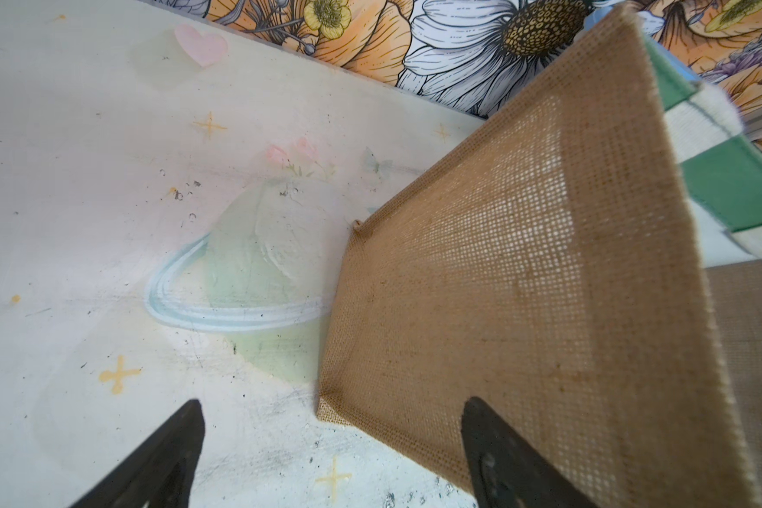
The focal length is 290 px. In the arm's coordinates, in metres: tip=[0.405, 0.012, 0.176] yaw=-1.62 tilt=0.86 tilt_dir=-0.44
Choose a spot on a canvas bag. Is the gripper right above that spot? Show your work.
Canvas bag: pixel (524, 282)
Going straight down, the gripper lands at: (256, 378)
Error right in the image ≈ 0.080 m
Error up in the image ≈ 0.045 m
Image right, in the arm's axes = (cos(yaw), sin(yaw)) = (cos(-1.62), sin(-1.62)) = (-0.049, -0.999)
Image up, in the arm's axes = (-sin(yaw), cos(yaw)) = (0.999, -0.049)
Move = error right · image right + error up · image up = 0.080 · (-0.049, -0.999) + 0.045 · (0.999, -0.049) = (0.041, -0.082) m
Target = tip + move = (0.405, 0.012) + (0.041, -0.082) = (0.446, -0.070) m
Distance to move = √(0.041² + (-0.082)²) = 0.092 m
Lined up (within 0.02 m)? 0.092 ≥ 0.02, so no
